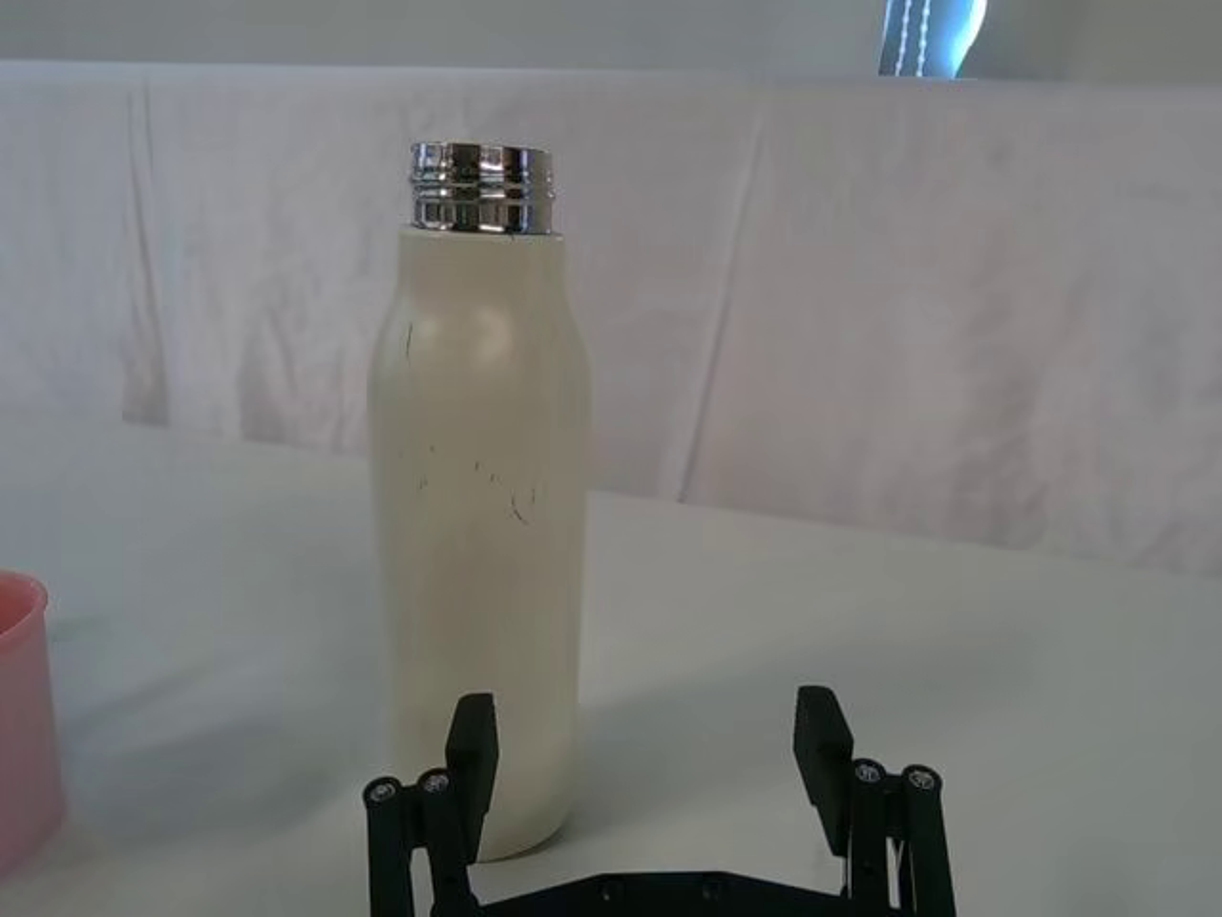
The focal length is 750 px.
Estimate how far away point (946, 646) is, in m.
0.399
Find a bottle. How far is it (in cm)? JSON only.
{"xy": [482, 373], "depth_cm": 19.5}
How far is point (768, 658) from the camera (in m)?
0.381
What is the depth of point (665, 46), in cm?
74.5
